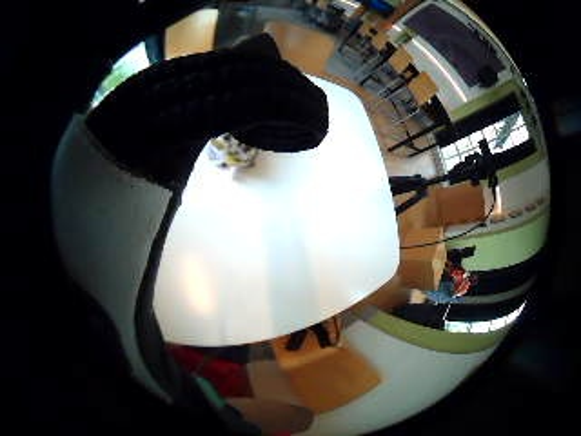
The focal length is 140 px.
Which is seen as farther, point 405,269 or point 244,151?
point 405,269

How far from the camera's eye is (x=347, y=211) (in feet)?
1.068

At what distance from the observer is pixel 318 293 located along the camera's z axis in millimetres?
274

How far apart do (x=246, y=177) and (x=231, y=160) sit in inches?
2.18

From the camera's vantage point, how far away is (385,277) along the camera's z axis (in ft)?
1.154

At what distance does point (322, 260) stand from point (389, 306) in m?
2.018

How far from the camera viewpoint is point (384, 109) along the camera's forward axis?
1.676m

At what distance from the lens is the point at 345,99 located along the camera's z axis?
398 mm

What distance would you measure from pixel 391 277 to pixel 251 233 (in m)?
0.452

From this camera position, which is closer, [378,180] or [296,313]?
[296,313]

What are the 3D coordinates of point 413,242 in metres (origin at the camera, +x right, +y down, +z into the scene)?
(1.593, 0.442, 1.441)

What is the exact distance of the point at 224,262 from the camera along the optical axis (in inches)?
8.89

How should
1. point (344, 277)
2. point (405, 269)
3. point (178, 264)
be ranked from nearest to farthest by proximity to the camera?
point (178, 264) → point (344, 277) → point (405, 269)

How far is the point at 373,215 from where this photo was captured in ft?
1.165

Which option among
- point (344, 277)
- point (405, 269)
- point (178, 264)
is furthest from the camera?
point (405, 269)

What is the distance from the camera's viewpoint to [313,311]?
0.859ft

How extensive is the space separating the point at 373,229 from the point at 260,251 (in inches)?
11.89

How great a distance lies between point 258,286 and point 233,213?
0.148 meters

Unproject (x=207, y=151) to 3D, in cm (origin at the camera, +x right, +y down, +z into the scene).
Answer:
(-17.9, -12.0, 23.8)

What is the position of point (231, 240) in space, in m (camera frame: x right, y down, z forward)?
(-0.117, 0.057, 0.236)

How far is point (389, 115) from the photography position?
66.95 inches

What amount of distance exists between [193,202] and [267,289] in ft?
0.726

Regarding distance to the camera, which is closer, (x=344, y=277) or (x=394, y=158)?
(x=344, y=277)
